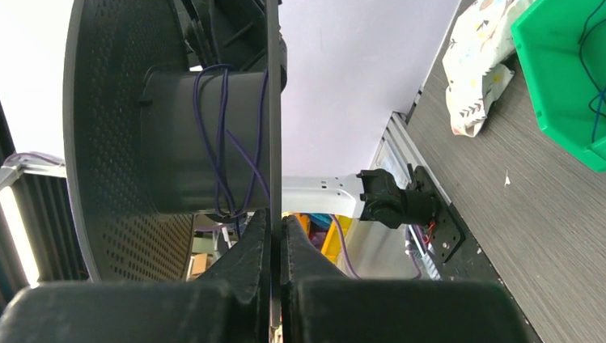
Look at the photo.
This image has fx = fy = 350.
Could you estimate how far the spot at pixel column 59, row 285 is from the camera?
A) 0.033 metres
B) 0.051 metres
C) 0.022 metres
A)
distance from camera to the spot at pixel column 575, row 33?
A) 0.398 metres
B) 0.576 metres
A)
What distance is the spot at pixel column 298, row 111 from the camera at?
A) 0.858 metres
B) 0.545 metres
A)
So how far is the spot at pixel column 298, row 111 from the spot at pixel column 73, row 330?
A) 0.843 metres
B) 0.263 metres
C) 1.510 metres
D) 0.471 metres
A)
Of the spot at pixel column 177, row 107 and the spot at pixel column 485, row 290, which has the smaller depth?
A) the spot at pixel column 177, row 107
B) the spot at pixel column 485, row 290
B)
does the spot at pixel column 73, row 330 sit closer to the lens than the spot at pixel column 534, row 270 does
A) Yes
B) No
A)
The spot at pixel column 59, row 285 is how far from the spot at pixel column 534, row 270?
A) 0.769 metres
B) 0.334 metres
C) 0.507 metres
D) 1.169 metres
C)
